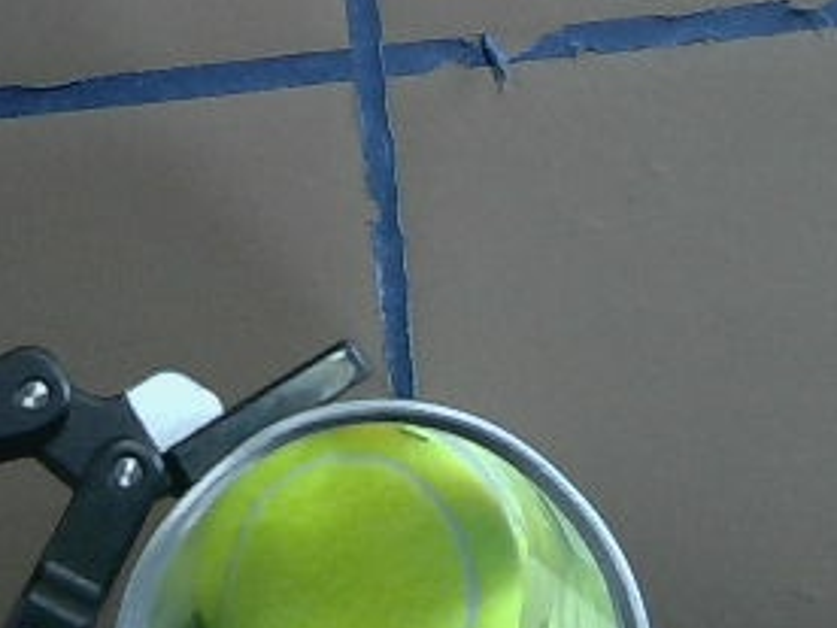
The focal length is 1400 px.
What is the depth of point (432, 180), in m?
0.418
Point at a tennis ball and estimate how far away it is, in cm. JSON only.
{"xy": [356, 565], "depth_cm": 22.2}
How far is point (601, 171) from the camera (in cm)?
41.5
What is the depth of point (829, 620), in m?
0.396
